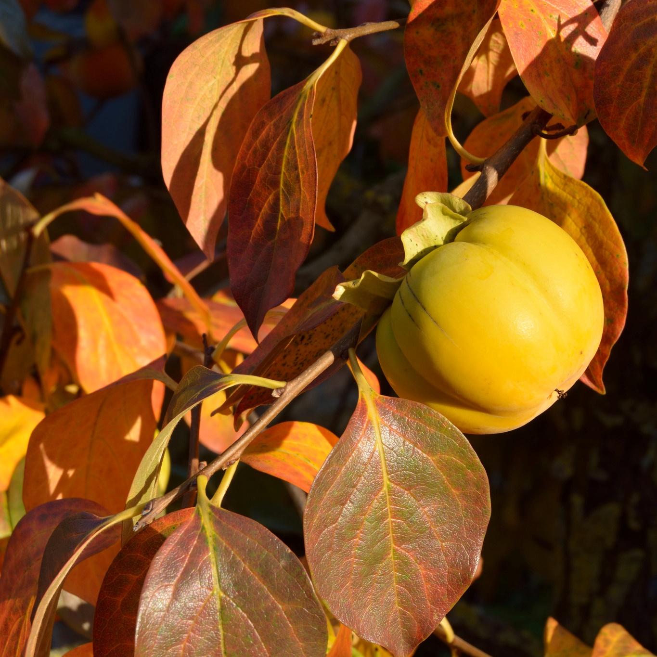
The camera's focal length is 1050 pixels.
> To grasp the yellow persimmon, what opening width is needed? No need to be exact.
7 centimeters
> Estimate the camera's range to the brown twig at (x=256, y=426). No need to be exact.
31 centimeters
